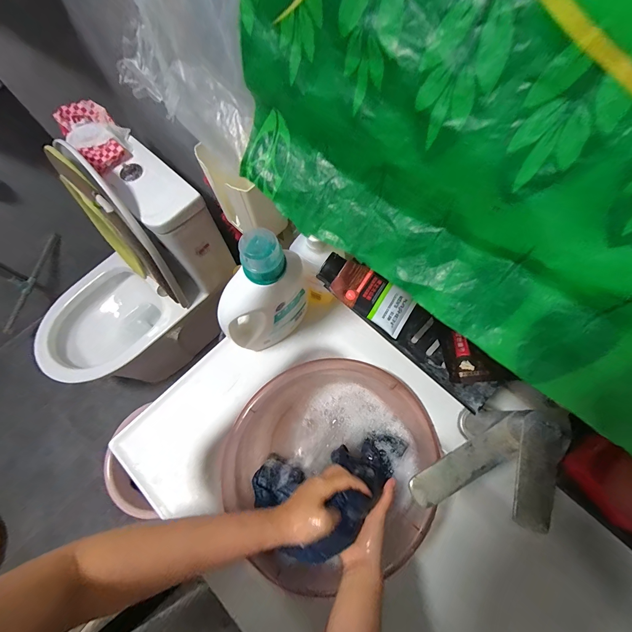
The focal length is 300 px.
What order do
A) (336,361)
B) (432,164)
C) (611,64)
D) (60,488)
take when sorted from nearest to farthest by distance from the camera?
(611,64) → (432,164) → (336,361) → (60,488)

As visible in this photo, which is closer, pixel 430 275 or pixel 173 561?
pixel 430 275

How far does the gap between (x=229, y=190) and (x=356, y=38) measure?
0.506 m

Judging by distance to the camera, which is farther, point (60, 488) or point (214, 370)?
point (60, 488)

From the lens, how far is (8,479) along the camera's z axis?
115.6 cm

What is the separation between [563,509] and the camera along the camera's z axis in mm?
483

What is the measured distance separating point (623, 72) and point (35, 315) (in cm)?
178.5

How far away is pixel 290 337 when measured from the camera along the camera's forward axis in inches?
21.40

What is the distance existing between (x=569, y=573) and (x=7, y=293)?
5.773 ft

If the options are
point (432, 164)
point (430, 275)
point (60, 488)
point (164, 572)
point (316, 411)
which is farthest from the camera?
point (60, 488)

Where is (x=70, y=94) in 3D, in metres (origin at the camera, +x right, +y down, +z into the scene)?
(-0.741, -0.669, 0.909)

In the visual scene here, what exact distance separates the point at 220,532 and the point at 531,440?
1.193 ft

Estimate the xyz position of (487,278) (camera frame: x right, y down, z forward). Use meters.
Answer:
(0.072, -0.016, 0.127)

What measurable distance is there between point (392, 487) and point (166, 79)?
1.722 ft

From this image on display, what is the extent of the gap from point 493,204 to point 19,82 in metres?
1.155

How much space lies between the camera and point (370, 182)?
13.6 cm

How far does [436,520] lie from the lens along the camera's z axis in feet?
1.818

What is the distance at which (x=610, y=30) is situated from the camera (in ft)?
0.223

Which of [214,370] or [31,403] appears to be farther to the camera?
[31,403]

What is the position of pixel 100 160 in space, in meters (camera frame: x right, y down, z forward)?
(-0.527, -0.381, 0.736)

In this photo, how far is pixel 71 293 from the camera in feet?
3.282

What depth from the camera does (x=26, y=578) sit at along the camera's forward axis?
0.261 meters

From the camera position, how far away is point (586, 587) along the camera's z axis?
16.94 inches
